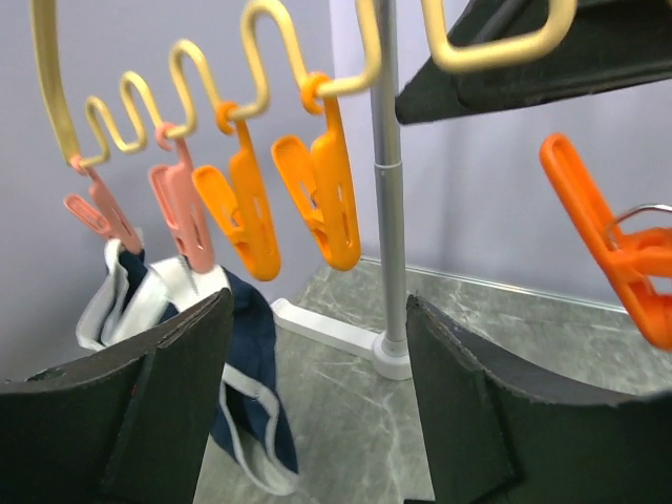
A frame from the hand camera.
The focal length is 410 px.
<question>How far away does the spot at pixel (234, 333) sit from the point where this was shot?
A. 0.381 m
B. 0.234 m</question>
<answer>B</answer>
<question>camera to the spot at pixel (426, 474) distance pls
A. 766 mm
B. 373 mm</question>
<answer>B</answer>
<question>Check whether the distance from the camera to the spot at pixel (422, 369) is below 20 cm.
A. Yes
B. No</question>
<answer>A</answer>
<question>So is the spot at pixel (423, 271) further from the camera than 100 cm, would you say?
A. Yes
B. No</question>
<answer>B</answer>
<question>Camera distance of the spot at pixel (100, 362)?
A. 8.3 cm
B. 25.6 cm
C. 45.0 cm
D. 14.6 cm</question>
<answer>A</answer>
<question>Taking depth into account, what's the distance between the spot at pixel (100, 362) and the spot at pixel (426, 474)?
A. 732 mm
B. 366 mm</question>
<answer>B</answer>
